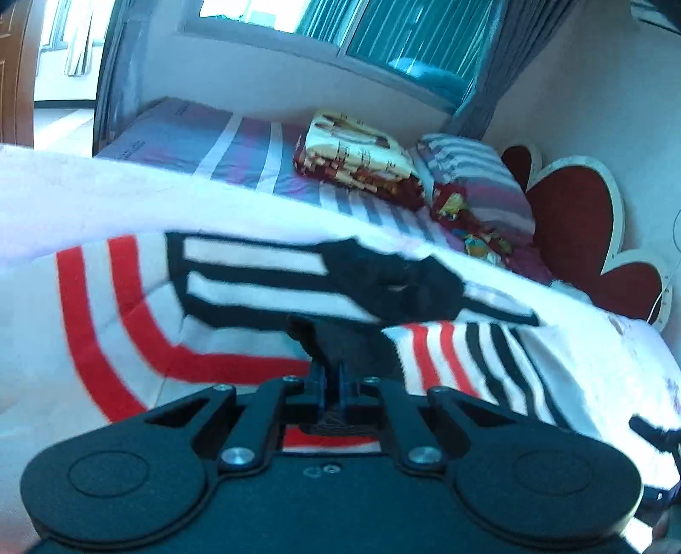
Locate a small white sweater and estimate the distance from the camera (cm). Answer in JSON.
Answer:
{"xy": [238, 293], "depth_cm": 19.6}

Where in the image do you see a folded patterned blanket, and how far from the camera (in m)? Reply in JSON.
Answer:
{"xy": [362, 154], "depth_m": 1.024}

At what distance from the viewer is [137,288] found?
0.542 feet

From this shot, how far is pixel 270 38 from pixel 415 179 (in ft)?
3.279

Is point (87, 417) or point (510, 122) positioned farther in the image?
point (510, 122)

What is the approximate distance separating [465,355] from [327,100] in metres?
1.526

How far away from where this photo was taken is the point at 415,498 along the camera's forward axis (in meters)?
0.049

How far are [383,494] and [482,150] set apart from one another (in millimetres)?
1649

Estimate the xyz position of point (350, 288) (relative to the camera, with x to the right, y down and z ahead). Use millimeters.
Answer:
(14, -2, 241)

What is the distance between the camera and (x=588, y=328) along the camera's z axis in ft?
1.365

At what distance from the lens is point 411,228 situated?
1.015 m

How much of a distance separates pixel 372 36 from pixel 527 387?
1.846 meters

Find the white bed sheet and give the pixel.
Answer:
[64,200]

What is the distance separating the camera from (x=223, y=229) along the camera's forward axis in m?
0.240

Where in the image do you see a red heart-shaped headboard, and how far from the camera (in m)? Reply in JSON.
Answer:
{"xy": [583, 238], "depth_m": 1.088}

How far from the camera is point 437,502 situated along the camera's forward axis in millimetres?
48

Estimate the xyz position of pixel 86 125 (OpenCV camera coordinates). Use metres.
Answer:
(-1.983, -1.329, 1.706)

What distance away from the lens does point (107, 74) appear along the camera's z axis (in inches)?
36.70

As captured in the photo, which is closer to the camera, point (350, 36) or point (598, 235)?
point (598, 235)

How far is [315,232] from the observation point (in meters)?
0.281

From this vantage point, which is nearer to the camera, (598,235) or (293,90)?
(598,235)
